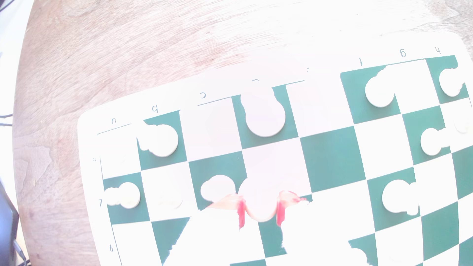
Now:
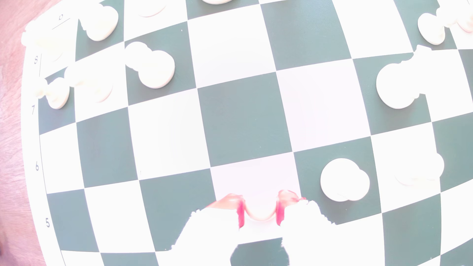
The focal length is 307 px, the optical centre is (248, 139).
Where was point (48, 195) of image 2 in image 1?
out of view
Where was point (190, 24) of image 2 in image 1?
[241, 153]
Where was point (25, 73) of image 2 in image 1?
[83, 166]
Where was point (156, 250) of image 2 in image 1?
out of view
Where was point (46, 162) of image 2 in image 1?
[120, 246]
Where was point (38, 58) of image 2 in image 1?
[96, 156]
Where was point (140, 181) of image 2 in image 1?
out of view
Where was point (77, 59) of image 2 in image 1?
[141, 168]
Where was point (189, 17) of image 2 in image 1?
[240, 146]
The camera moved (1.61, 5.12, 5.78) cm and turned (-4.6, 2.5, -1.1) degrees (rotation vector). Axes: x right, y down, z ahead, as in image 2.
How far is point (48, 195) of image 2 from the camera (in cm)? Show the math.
In image 1: out of view, so can't triangulate
Depth ≈ 14.7 cm
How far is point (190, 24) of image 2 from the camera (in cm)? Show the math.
In image 1: (241, 153)
Lens distortion: too large to triangulate
Depth ≈ 14.3 cm
